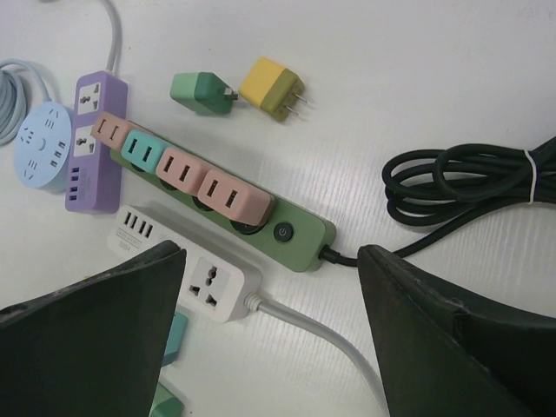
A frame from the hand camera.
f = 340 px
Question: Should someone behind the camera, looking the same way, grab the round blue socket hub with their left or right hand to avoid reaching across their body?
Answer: left

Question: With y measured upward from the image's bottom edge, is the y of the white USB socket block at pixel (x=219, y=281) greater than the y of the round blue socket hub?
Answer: no

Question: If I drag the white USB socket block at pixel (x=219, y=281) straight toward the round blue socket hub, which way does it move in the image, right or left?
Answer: left

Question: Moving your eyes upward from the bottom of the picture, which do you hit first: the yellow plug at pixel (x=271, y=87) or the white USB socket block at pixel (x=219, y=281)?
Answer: the white USB socket block

